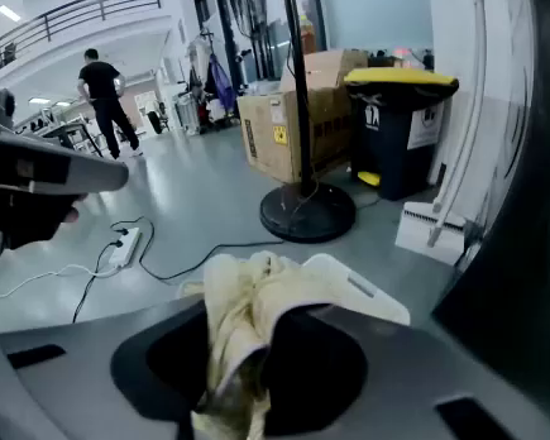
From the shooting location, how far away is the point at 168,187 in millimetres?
1211

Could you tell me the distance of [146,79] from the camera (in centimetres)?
386.1

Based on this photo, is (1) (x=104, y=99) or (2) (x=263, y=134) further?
(1) (x=104, y=99)

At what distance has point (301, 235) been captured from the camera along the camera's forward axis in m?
0.699

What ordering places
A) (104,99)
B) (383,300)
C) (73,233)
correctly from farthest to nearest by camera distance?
(104,99), (73,233), (383,300)

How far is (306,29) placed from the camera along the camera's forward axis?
37.01 inches

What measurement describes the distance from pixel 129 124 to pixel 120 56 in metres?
3.248

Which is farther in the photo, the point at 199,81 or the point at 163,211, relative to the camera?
the point at 199,81

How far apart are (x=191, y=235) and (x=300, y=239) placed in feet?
1.522

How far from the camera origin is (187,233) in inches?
31.62

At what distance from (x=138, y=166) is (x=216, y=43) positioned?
7.204 ft

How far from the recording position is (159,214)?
37.32 inches

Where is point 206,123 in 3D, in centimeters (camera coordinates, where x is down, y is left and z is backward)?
(-156.6, 107.8, -271.5)

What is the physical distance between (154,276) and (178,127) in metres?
4.061

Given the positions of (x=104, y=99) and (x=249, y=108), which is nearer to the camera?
(x=249, y=108)

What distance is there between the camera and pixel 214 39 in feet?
6.660

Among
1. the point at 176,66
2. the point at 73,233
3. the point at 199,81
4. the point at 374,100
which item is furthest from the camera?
the point at 176,66

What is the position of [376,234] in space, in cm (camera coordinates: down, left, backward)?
(5.9, -38.5, -70.5)

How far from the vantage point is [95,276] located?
1.966 ft

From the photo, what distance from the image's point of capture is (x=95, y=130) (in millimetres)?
3543

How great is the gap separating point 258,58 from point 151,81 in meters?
4.565

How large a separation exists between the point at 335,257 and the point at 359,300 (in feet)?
0.750

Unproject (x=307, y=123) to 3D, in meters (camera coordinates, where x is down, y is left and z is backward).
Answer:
(-0.335, -0.123, -0.622)
